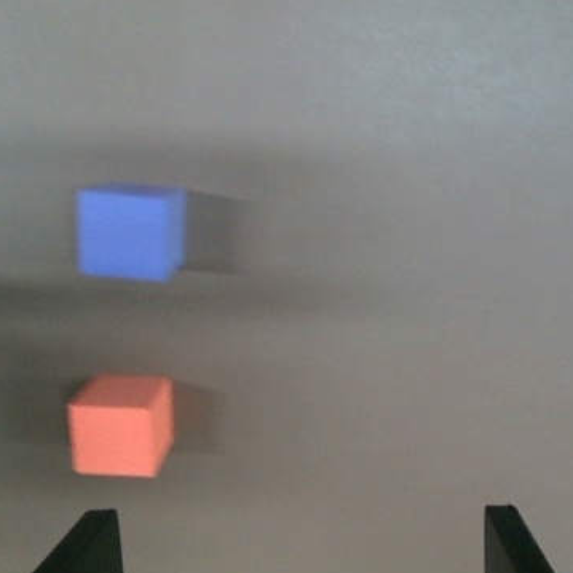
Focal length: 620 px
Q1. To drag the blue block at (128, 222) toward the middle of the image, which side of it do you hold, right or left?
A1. right

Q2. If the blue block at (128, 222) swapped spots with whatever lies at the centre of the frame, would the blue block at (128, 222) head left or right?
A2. right

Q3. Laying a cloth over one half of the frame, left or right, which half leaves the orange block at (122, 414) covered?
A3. left

